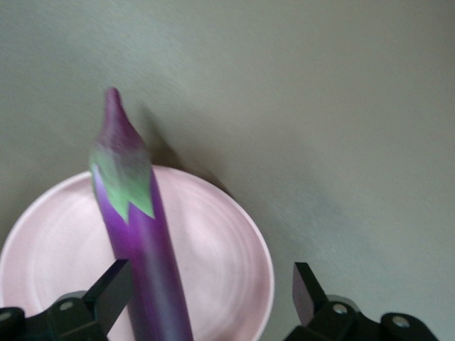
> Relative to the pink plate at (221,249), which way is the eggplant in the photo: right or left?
Left
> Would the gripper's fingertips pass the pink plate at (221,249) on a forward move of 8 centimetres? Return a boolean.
True
